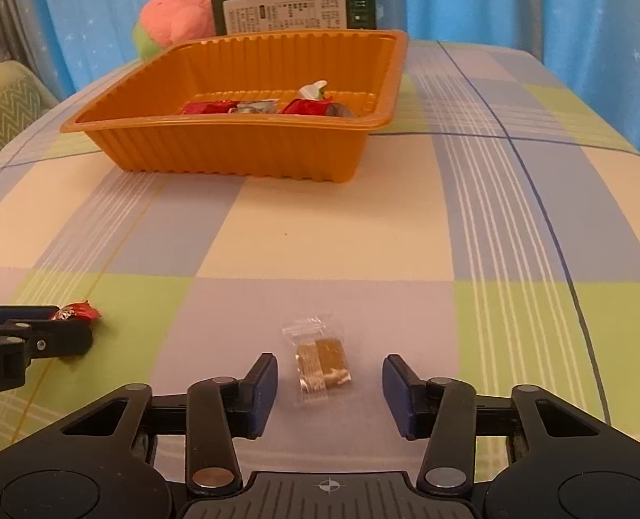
**Find a brown snack and give the pixel.**
(320, 363)

**Depth-wise, the spot at (403, 54) or the spot at (14, 121): which comes first?**
The spot at (403, 54)

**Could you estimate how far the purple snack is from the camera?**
The camera can't see the purple snack from here.

